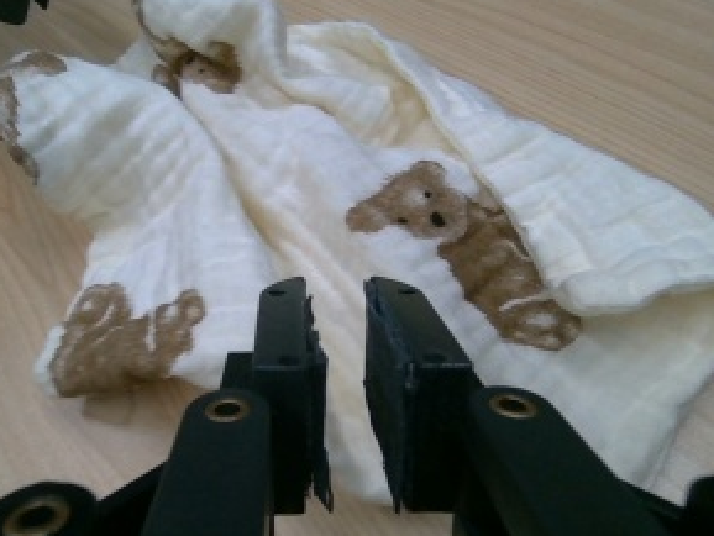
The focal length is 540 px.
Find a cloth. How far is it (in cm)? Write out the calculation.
Pixel: (270, 154)
Edges: (2, 139), (713, 376)
Apparent size = √((713 - 2)² + (376 - 139)²) = 749 px
Physical size ≈ 22.1 cm
Distance = focal length · physical size / apparent size = 540 · 22.1 / 749 = 15.9 cm
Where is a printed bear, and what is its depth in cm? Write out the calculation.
Pixel: (416, 203)
Edges: (384, 187), (580, 329)
Apparent size = √((580 - 384)² + (329 - 187)²) = 242 px
Physical size ≈ 6.9 cm
Distance = focal length · physical size / apparent size = 540 · 6.9 / 242 = 15.4 cm
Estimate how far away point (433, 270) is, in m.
0.150
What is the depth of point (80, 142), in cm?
17.5
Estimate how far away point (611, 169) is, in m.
0.158
